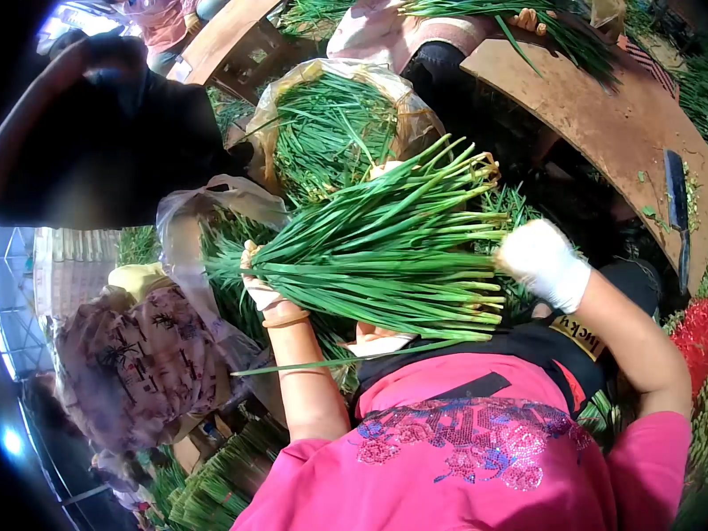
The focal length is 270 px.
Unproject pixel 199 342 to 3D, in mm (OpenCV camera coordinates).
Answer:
(-427, 207, 636)

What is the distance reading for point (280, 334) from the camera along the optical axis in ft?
1.282

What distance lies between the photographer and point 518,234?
277 millimetres

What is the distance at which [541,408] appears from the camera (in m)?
0.186

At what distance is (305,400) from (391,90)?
565 millimetres

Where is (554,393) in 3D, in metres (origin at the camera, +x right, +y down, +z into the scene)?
(0.275, 0.182, 0.271)

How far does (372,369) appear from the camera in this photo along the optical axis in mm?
408

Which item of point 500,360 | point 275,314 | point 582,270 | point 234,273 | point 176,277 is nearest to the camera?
point 582,270

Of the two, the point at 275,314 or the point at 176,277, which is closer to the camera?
the point at 275,314

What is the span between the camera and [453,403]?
23.4 centimetres

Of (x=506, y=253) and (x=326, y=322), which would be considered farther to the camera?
(x=326, y=322)

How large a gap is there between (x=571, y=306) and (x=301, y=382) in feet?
1.210

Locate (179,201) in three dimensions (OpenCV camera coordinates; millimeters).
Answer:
(-375, -133, 481)

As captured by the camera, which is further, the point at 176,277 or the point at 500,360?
the point at 176,277

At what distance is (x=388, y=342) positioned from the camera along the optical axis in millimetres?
398

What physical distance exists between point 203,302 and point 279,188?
42.4 centimetres

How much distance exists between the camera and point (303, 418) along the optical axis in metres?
0.327

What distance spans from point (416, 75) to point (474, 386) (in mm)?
990

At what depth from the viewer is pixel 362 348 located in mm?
438

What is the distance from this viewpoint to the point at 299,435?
0.315 meters

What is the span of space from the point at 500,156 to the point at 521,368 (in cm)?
71.1

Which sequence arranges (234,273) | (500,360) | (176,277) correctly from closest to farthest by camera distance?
(500,360), (234,273), (176,277)

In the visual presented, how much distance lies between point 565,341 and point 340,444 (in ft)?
1.226
